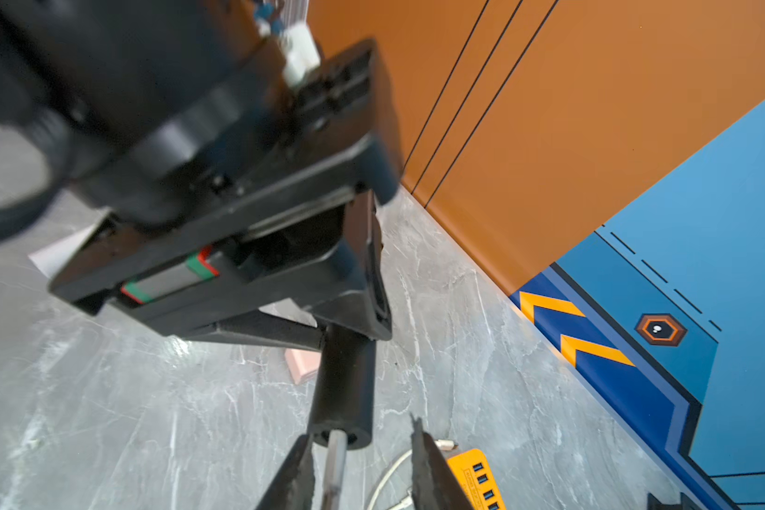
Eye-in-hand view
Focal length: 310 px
Input: What is the fingertip distance to the orange power strip at (469, 465)? In cm, please. Tell me briefly.
Output: Something like 26.3 centimeters.
